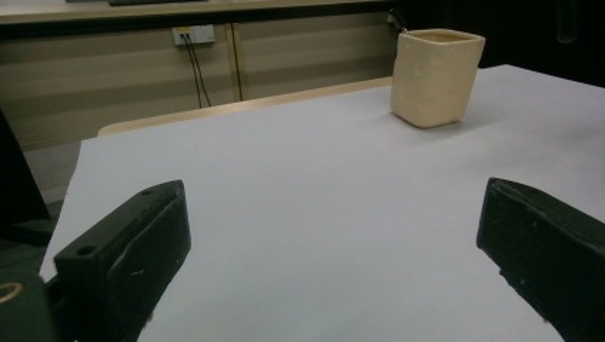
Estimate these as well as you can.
The cup: how wide (millimetres)? Number only.

99

What distance is the cup from the camera at (millimetres)? Number only.

361

